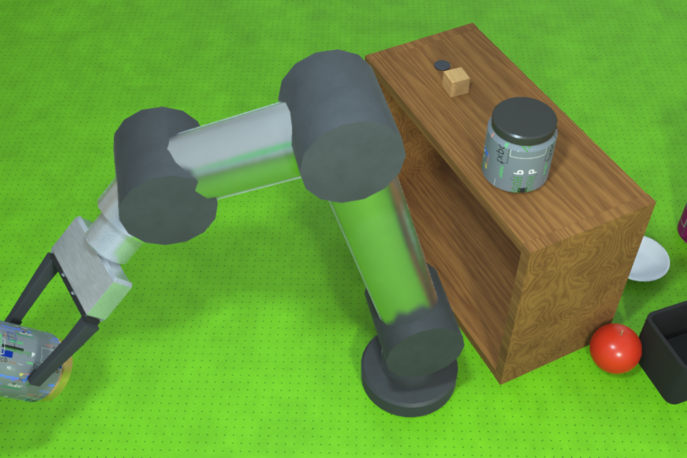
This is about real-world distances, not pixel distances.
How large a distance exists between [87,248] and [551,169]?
23.72 inches

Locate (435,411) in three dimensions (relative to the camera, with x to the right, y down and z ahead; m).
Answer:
(0.132, 0.262, 1.243)

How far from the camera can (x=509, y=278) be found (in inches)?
54.72

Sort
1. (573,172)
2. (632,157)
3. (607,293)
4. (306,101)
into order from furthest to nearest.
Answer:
(632,157)
(607,293)
(573,172)
(306,101)

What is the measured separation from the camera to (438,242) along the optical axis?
4.734 feet

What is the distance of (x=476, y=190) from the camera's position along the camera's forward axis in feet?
3.710

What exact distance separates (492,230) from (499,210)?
14.29 inches

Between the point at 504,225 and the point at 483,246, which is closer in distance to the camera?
the point at 504,225

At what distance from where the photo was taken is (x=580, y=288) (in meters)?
1.177

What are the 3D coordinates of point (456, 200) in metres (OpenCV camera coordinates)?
(0.197, -0.051, 1.510)

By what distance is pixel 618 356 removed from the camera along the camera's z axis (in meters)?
1.240

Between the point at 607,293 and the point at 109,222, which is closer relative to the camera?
the point at 109,222

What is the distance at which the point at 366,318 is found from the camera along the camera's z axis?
136.1 centimetres

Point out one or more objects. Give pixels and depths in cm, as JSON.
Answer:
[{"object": "jar", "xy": [26, 358], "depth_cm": 100.8}, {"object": "block", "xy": [456, 81], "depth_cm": 123.5}]

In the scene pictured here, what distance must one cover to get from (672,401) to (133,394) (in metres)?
0.785

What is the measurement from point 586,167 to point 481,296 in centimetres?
30.4

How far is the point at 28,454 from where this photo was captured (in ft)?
3.967

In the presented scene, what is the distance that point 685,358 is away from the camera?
1.300 meters
